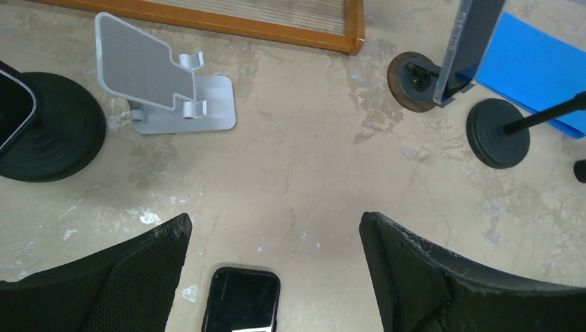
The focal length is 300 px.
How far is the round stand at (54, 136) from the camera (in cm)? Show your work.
Actual span: about 10.6 cm
Edge pixels: (43, 181), (70, 80)
Span in the image = sqrt((70 - 43)^2 + (181 - 80)^2) = 105 px
Distance from the camera = focal length * actual span / span in the image = 300 * 10.6 / 105 = 30.3 cm
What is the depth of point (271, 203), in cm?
35.2
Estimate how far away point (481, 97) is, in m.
0.47
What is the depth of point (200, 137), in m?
0.34
